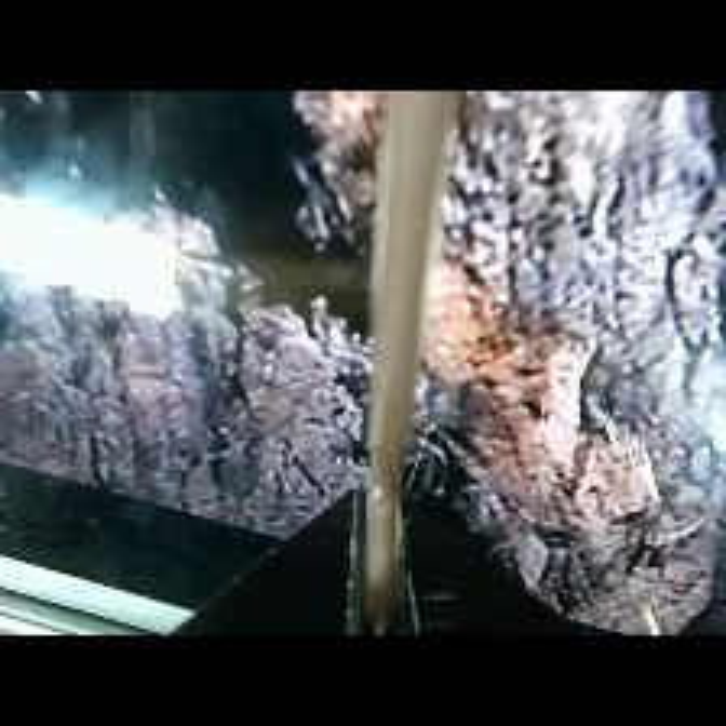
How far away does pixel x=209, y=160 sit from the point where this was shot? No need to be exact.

approx. 7 in

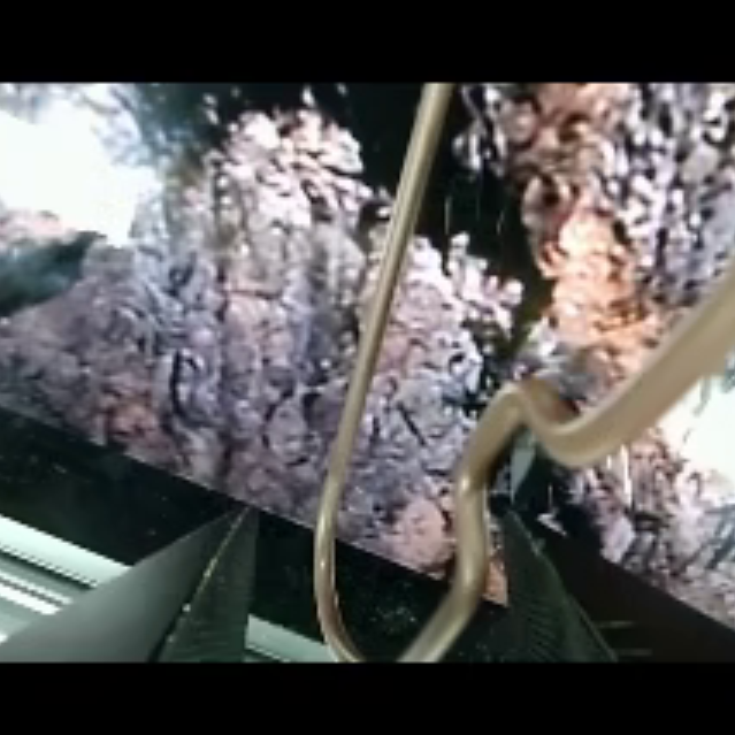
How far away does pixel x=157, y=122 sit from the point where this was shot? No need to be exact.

approx. 7 in

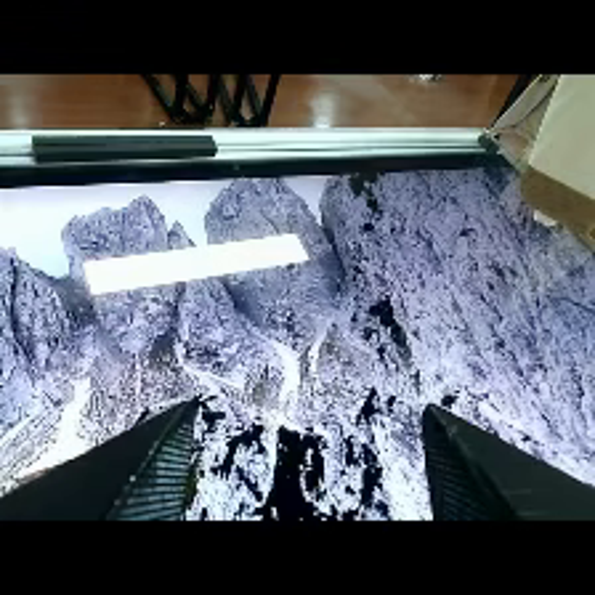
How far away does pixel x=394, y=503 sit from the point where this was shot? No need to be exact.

approx. 4 in

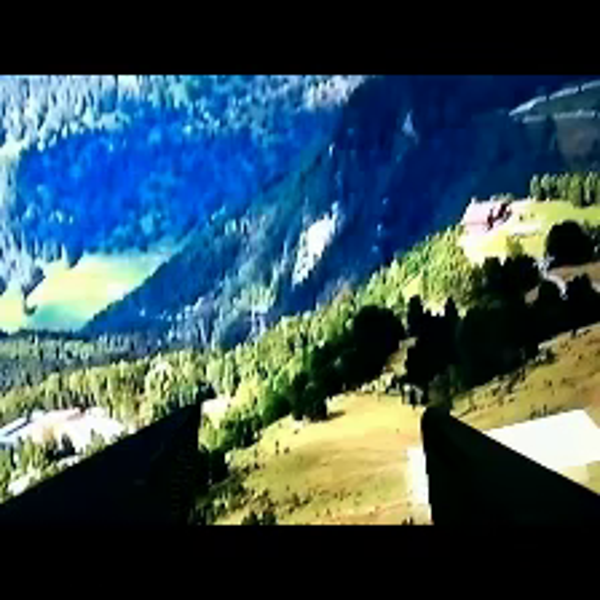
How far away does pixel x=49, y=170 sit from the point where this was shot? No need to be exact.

approx. 13 in

